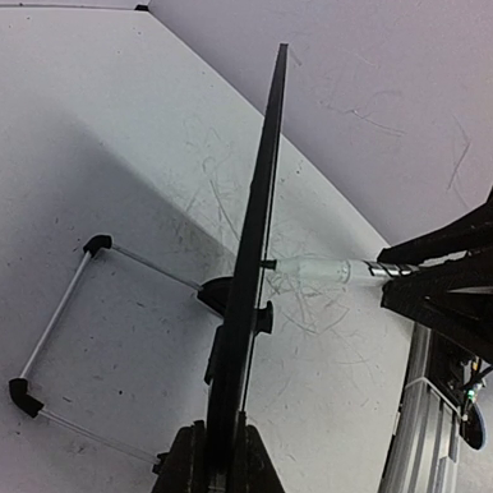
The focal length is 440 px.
<question>What's the along-axis gap between the gripper tips and the board at pixel (x=258, y=227)? I need it in m. Format: JSON</question>
<answer>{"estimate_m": 0.040}</answer>
<question>Tell me how to nudge the arm so it's aiming right at the board at pixel (x=258, y=227). I need it in m. Format: JSON Positive means right and down.</question>
<answer>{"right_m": 0.009, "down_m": -0.036}</answer>
